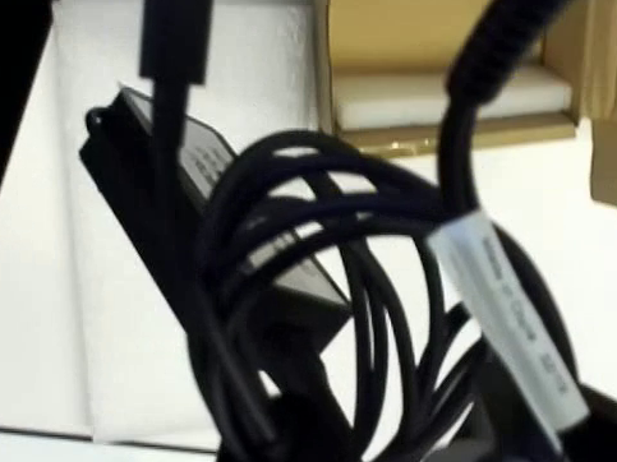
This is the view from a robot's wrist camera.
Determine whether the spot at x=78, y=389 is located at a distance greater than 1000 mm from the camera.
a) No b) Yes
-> a
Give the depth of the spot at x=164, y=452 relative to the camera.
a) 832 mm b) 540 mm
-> b
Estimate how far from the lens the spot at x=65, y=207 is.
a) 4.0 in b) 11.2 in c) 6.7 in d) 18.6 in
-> d
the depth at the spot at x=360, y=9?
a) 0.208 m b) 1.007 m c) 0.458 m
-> c
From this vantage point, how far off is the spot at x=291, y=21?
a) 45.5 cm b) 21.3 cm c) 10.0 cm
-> a
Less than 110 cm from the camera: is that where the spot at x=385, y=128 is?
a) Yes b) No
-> a
